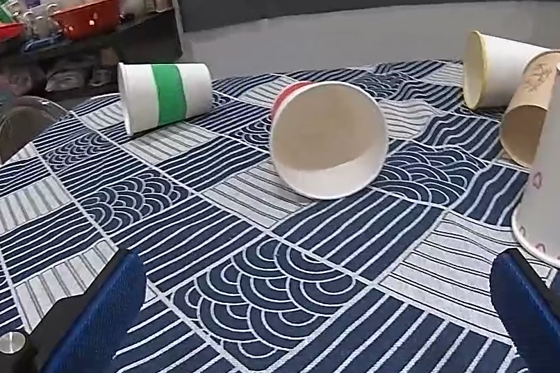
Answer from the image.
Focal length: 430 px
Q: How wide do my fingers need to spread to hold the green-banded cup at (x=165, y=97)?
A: about 2.4 inches
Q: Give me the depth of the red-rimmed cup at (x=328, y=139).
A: about 11.0 inches
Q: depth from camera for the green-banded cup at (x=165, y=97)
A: about 15.7 inches
